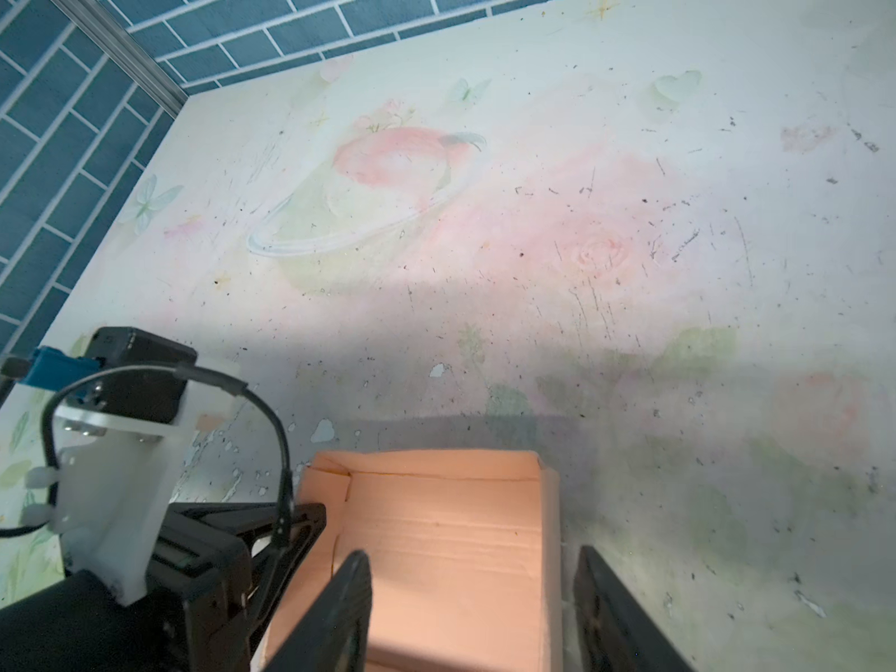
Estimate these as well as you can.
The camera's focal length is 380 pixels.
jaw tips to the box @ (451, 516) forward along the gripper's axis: 108 millimeters
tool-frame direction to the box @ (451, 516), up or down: down
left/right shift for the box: left by 7 millimeters
